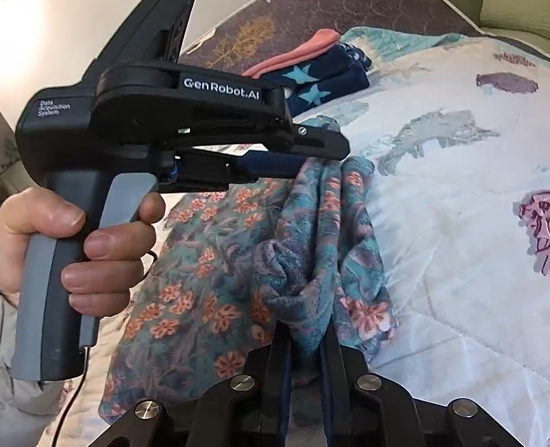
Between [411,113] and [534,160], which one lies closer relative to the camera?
[534,160]

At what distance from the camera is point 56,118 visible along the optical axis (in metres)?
0.097

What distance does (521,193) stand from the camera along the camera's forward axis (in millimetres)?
155

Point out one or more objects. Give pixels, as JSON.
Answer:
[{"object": "floral garment", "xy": [319, 242]}]

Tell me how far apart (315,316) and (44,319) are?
12.2 centimetres

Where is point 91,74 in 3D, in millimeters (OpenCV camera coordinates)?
(-87, -70, 113)

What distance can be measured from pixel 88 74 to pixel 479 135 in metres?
0.294

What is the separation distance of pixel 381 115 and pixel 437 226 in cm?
22.3

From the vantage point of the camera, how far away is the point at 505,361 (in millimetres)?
92

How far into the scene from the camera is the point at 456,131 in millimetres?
246

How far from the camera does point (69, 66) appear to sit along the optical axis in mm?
1329

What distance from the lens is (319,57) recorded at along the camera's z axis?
1.514 ft

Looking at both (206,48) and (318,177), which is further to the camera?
(206,48)

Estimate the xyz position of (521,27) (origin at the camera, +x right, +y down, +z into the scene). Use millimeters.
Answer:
(701, -608, 556)

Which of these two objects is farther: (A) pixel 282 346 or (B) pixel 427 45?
(B) pixel 427 45

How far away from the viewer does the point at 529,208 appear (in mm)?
142

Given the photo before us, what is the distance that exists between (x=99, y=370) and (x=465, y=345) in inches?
13.48

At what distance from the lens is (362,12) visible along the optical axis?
0.877 meters
